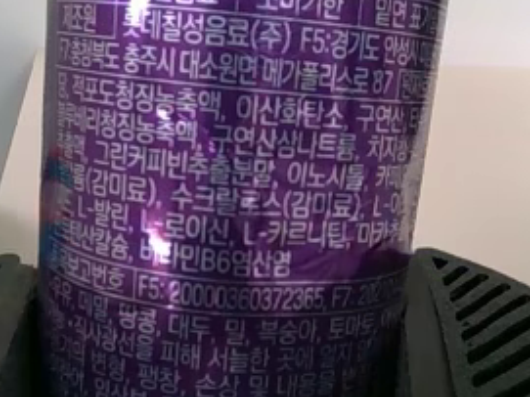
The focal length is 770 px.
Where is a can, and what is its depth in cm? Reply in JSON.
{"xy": [231, 141], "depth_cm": 9.0}
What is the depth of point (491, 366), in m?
0.093
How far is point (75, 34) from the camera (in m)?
0.094
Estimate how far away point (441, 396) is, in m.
0.090
